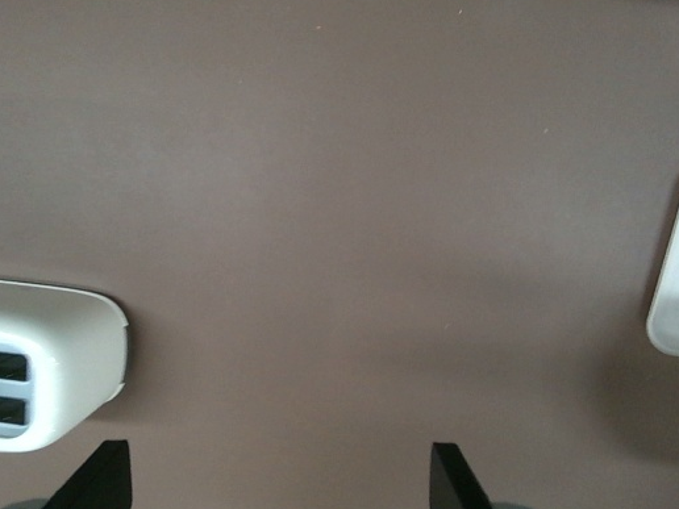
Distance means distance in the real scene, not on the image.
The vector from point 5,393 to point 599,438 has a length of 64.8 centimeters.
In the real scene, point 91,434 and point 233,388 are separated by 18.8 centimeters, point to point.
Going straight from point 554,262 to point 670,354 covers 17.8 centimeters.
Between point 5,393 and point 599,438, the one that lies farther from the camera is point 599,438.
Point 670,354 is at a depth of 61.1 centimeters.
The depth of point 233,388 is 59.8 centimeters.
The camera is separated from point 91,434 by 59.8 centimeters.
